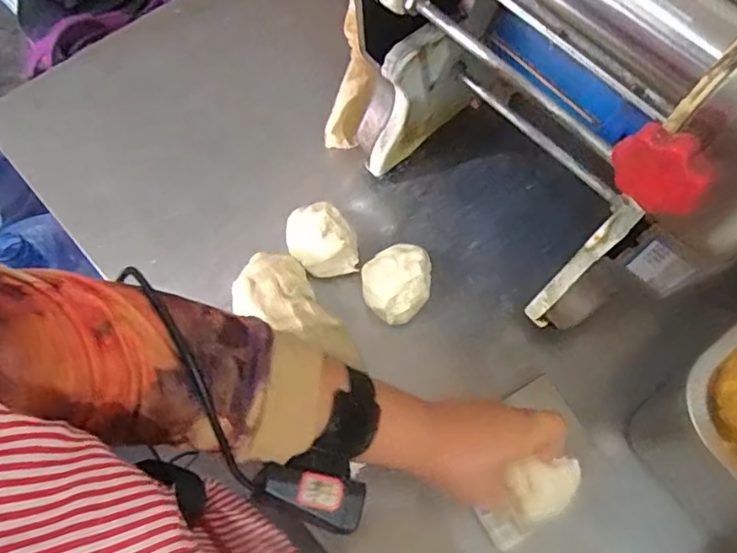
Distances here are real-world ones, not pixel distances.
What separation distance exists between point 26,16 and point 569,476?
1254mm

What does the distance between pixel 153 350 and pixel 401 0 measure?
0.278 meters

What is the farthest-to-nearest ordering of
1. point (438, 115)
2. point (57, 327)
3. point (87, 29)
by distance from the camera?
point (87, 29) → point (438, 115) → point (57, 327)

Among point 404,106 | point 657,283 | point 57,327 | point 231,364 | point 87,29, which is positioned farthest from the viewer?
point 87,29

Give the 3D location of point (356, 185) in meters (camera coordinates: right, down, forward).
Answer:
(-0.013, -0.099, 0.625)

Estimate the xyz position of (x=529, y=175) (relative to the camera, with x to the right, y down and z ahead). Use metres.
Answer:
(0.176, -0.110, 0.633)

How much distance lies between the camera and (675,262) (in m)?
0.354

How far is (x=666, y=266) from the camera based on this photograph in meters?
0.361

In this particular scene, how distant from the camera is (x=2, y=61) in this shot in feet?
5.037

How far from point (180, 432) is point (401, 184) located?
1.229 ft

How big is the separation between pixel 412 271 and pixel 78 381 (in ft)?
1.047

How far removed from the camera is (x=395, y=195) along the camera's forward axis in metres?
0.622

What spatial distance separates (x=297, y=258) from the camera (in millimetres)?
554

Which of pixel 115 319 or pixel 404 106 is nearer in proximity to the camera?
pixel 115 319

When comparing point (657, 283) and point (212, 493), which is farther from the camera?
point (212, 493)

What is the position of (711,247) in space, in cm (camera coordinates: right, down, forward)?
(18.9, -1.6, 32.0)

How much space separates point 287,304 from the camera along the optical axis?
510mm

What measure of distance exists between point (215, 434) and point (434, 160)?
40.6 cm

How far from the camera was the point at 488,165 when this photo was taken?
63.9cm

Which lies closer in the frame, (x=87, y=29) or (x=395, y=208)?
(x=395, y=208)

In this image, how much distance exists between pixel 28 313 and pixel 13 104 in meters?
0.459

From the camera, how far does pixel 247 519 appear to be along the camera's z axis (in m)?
0.444

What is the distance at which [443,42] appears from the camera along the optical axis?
487mm
